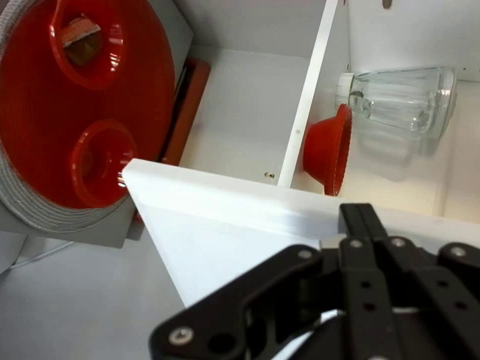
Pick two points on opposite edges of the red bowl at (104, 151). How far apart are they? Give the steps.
Actual size ~ 15.3 cm
Edges: (90, 207), (113, 120)
Size in pixels = sqrt((113 - 90)**2 + (207 - 120)**2) = 90 px
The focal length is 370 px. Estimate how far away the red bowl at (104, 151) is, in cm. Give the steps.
Depth = focal length * actual size / size in pixels = 370 * 15.3 / 90 = 62.9 cm
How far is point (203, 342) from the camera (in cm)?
8.5
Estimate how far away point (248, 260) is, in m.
0.212
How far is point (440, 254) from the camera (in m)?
0.122
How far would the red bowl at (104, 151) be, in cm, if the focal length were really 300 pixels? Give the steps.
Depth = focal length * actual size / size in pixels = 300 * 15.3 / 90 = 51.0 cm
